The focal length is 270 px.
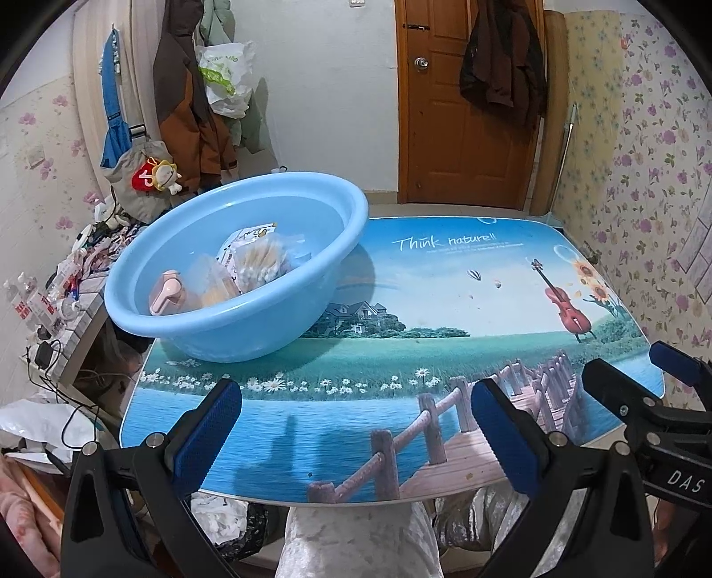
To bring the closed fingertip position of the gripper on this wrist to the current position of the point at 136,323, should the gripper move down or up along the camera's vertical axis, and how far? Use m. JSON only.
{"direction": "up", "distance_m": 0.021}

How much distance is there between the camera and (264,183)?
31.2 centimetres

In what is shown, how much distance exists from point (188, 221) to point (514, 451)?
1.223 ft

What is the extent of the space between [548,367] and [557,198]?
66.36 inches

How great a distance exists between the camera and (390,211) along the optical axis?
62.50 inches

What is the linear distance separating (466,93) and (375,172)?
754 millimetres

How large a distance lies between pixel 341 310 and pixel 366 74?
148.8cm

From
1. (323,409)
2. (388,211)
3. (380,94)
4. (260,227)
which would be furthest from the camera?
(388,211)

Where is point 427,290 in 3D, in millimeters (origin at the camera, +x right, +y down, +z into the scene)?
(76, -12, 281)

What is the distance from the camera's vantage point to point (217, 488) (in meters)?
0.143

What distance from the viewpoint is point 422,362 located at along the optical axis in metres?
0.217

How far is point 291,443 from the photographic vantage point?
172 millimetres

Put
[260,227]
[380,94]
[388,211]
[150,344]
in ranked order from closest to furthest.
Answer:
[260,227]
[150,344]
[380,94]
[388,211]

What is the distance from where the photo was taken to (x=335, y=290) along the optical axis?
0.289 meters

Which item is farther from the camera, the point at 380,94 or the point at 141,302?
the point at 380,94

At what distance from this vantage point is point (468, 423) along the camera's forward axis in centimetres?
17.4

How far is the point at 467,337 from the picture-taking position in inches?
9.15

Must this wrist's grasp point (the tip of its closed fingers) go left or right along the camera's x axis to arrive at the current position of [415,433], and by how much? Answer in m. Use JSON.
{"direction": "right", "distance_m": 0.042}

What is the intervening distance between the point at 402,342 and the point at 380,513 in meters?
0.151

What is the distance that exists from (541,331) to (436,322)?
0.114m

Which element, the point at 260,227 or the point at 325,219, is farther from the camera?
the point at 260,227

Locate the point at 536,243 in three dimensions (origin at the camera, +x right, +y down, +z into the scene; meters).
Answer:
(0.278, -0.088, 0.348)

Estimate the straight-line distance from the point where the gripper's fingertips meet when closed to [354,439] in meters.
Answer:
0.075

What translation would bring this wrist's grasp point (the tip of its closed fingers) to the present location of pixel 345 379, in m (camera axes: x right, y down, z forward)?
(-0.008, 0.027, 0.080)

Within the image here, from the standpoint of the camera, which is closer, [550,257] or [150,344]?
[550,257]

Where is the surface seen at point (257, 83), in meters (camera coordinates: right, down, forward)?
(-0.551, -1.226, 1.104)

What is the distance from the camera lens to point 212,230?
309 millimetres
